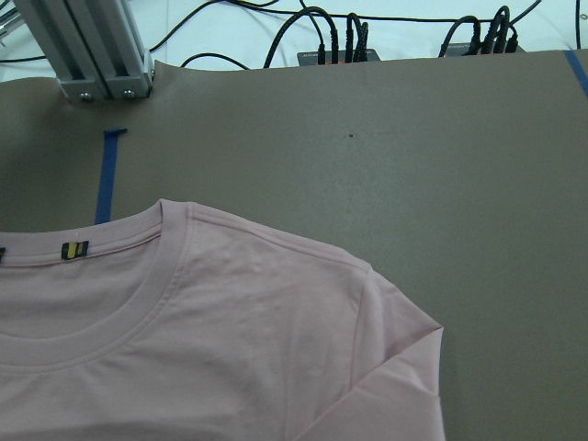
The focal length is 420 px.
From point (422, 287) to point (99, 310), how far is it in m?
0.21

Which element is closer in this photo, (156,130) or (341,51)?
(156,130)

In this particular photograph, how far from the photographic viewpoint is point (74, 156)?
1.051ft

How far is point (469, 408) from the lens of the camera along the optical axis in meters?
0.25

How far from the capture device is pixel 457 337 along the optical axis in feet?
0.88

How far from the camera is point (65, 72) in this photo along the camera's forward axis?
31.4cm

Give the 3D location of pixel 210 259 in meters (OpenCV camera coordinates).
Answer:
(-0.057, 0.027, 0.286)

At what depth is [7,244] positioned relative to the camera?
285 millimetres

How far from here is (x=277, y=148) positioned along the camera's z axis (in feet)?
1.08

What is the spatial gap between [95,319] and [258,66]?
357mm

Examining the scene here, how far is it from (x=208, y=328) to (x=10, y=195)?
0.579ft

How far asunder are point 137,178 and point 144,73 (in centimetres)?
8.3

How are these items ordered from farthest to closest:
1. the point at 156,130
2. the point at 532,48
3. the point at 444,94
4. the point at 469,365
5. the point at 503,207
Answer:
the point at 532,48, the point at 444,94, the point at 156,130, the point at 503,207, the point at 469,365

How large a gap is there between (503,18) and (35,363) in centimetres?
51.0

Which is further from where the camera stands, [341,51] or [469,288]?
[341,51]

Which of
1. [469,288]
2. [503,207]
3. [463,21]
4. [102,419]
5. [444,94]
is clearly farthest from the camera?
[463,21]

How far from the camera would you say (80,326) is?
263 millimetres

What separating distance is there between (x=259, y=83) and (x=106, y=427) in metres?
0.27

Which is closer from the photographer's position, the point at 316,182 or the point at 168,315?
the point at 168,315

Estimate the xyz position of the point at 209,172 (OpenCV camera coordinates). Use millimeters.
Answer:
(-65, -35, 318)

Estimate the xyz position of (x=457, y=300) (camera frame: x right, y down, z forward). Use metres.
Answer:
(0.106, 0.054, 0.279)

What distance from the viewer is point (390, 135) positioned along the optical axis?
340mm

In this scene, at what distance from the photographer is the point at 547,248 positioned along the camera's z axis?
29.9 centimetres
